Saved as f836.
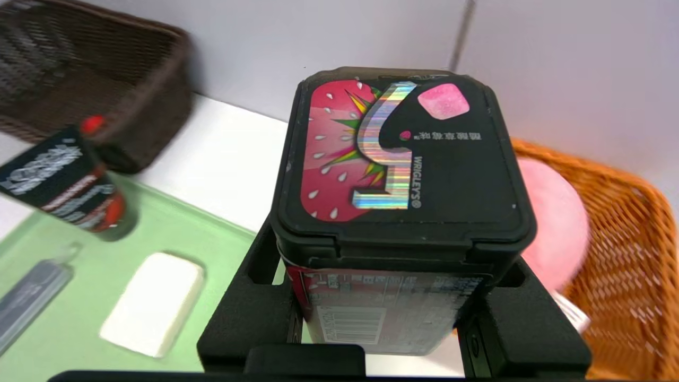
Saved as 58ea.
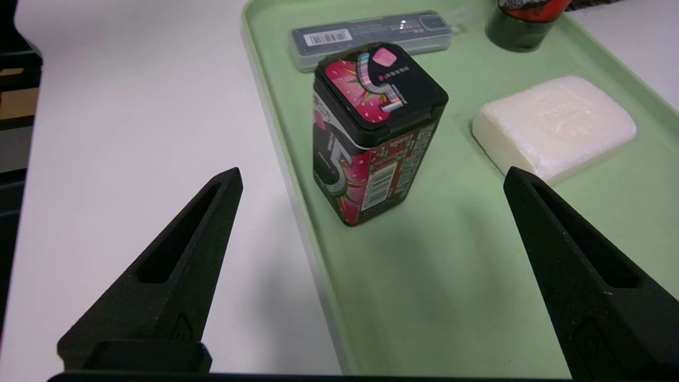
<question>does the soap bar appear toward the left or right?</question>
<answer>Right.</answer>
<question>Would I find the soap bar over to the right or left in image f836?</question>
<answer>Left.</answer>
